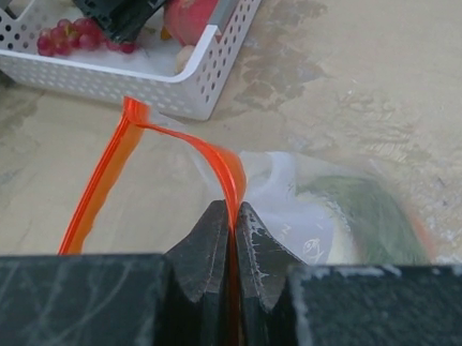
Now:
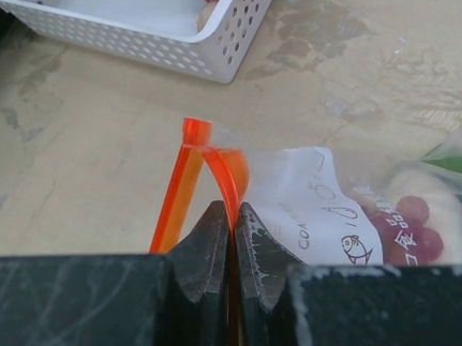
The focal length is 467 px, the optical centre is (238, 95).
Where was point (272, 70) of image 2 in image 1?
[239, 110]
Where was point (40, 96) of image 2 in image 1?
[16, 140]
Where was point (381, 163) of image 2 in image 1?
[338, 192]
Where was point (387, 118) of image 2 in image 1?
[343, 151]
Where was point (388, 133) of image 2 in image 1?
[344, 165]
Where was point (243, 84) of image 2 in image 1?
[212, 124]
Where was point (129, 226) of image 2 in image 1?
hidden
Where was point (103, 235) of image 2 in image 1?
hidden
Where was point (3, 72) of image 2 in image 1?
out of view
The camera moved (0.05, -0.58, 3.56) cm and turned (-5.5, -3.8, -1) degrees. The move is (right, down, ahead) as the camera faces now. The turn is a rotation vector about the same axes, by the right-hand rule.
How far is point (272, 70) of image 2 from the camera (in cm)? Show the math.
Same point in image 1: (239, 110)
Lens distortion: small
With the camera's turn undone = (239, 110) rotated by (5.5, 3.8, 1) degrees = (270, 65)
Parallax in y = 65 - 70 = -5 px, too small to triangulate
Depth by eye ≈ 41.9 cm
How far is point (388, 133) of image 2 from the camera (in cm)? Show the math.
Same point in image 1: (344, 165)
Lens distortion: small
With the camera's turn undone = (344, 165) rotated by (5.5, 3.8, 1) degrees = (375, 123)
Parallax in x = 375 - 388 = -13 px
Pixels from centre = 375 - 238 = 137 px
Depth = (focal length × move right - pixels from centre × move ahead) / parallax = (467 × 0.05 - 137 × 3.56) / (-13) = (23.35 - 487.72) / (-13) = -464.37 / (-13) = 35.7 cm
